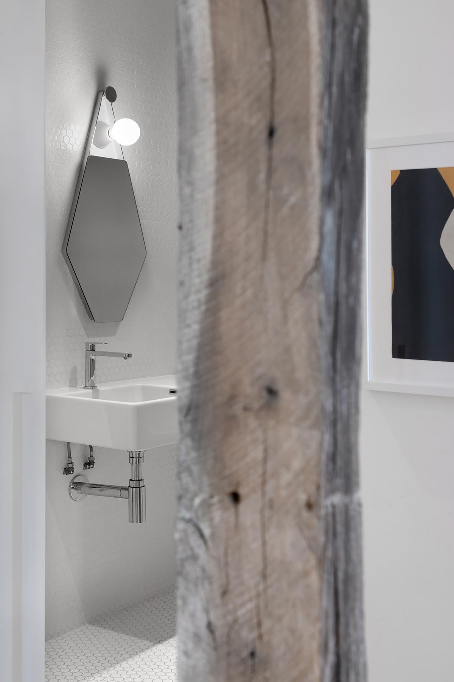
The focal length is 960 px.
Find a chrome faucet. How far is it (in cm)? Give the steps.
Position in the image: (92, 361)
Edge pixels: (84, 387), (106, 343)
Span in the image = √((106 - 84)² + (387 - 343)²) = 49 px
Real span ≈ 14.8 cm
Distance = focal length × real span / span in the image = 960 × 14.8 / 49 = 290.0 cm
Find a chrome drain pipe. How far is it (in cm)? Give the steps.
Position in the image: (117, 490)
Edge pixels: (69, 487), (144, 490)
Span in the image = √((144 - 69)² + (490 - 487)²) = 75 px
Real span ≈ 21.5 cm
Distance = focal length × real span / span in the image = 960 × 21.5 / 75 = 275.2 cm
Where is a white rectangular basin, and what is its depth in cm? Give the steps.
Position in the image: (115, 415)
Edge pixels: (47, 416), (176, 412)
Span in the image = √((176 - 47)² + (416 - 412)²) = 129 px
Real span ≈ 36.5 cm
Distance = focal length × real span / span in the image = 960 × 36.5 / 129 = 271.6 cm
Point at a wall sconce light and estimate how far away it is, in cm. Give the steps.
Position in the image: (115, 129)
Edge pixels: (108, 87), (118, 144)
Span in the image = √((118 - 108)² + (144 - 87)²) = 58 px
Real span ≈ 17.5 cm
Distance = focal length × real span / span in the image = 960 × 17.5 / 58 = 289.7 cm
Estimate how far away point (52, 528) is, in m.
2.800
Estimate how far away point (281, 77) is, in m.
1.377
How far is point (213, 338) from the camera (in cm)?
139.9
